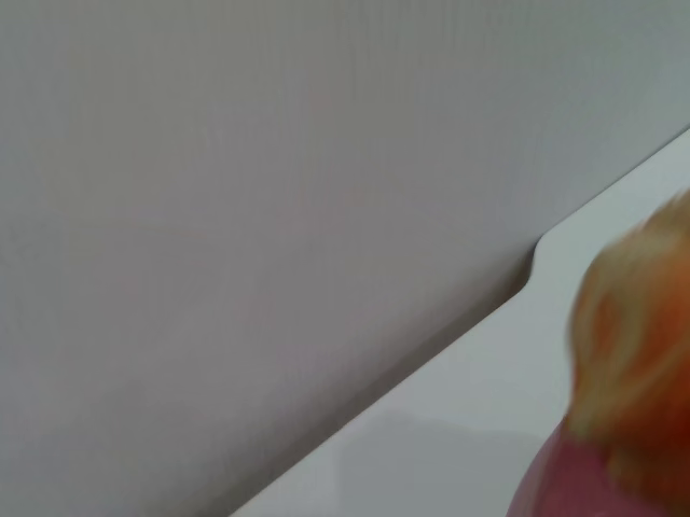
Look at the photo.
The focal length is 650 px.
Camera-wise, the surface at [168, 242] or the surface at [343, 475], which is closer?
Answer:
The surface at [168, 242]
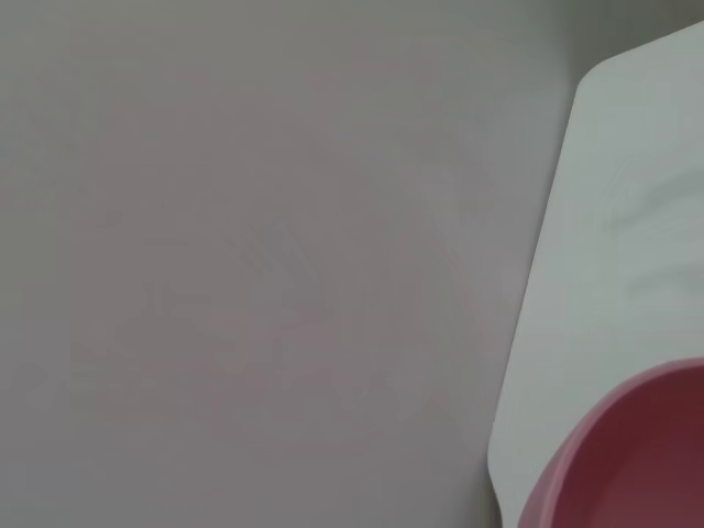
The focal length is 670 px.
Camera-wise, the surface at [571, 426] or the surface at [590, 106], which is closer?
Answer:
The surface at [571, 426]
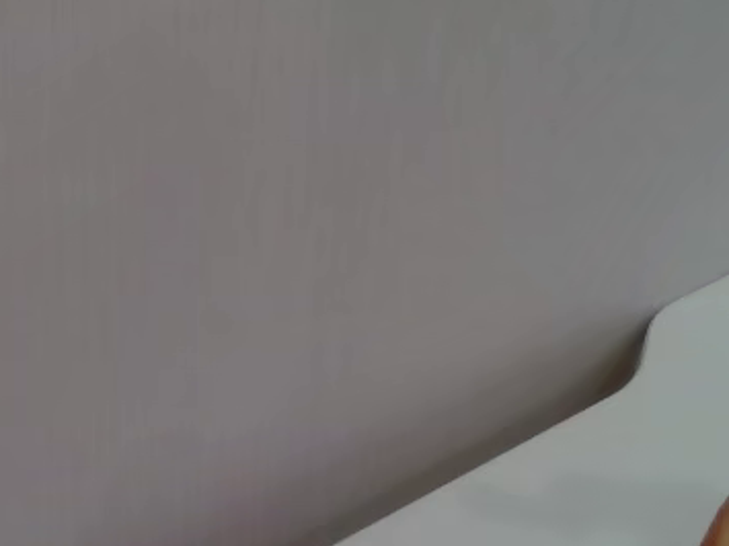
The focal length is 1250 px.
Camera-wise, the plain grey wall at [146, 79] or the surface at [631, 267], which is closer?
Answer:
The plain grey wall at [146, 79]
